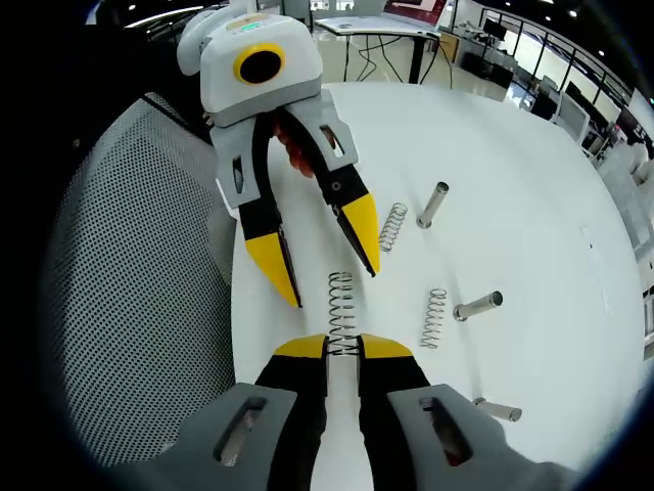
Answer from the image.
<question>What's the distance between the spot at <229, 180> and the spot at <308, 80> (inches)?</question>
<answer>3.1 inches or so.</answer>
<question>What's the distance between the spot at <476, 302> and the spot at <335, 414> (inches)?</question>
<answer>5.7 inches or so.</answer>
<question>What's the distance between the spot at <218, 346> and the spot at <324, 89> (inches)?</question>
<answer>9.6 inches or so.</answer>
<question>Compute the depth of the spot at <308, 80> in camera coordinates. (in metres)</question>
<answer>It's roughly 0.102 metres from the lens.</answer>
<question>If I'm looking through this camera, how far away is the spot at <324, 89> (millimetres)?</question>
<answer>Its depth is about 122 millimetres.</answer>
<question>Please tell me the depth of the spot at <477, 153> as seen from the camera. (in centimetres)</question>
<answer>Looks like 27.8 centimetres.</answer>
